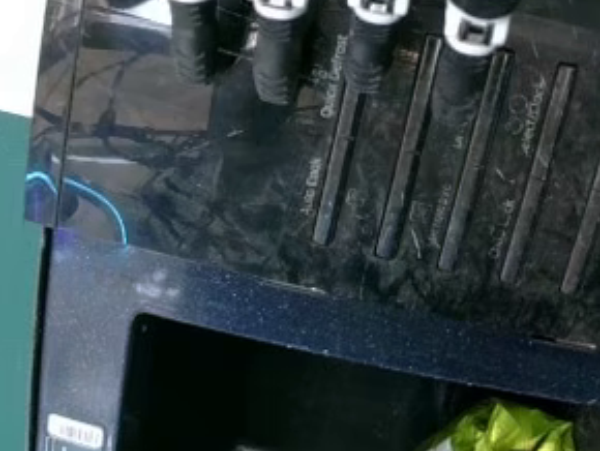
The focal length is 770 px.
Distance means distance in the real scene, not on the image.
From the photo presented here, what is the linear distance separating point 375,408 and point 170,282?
1.124 ft

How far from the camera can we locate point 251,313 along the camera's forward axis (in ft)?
0.75

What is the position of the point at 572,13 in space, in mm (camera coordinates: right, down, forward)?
(66, -50, 174)

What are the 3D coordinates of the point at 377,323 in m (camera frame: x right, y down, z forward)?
(0.023, 0.029, 0.227)

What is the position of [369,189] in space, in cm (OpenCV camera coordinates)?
(1.7, -0.9, 19.3)

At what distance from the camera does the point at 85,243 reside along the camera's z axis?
0.23 metres

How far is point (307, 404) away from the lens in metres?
0.54

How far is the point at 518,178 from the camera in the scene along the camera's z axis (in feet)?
0.61

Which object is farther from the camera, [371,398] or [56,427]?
[371,398]

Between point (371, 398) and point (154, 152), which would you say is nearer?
point (154, 152)

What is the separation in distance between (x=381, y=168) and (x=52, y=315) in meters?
0.12

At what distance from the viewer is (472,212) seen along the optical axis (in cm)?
19.1

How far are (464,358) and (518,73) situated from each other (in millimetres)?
94

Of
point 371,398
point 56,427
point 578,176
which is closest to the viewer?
point 578,176

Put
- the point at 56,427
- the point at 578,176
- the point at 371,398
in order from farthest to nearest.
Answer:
the point at 371,398, the point at 56,427, the point at 578,176

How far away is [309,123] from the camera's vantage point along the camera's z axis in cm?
19.0

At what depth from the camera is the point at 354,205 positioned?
0.19 metres

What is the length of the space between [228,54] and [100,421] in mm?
136

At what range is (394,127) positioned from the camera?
187mm

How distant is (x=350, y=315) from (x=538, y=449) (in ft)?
0.39

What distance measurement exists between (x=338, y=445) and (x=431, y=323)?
0.35 m

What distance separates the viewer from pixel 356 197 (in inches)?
7.63

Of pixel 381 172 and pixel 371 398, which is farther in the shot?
pixel 371 398
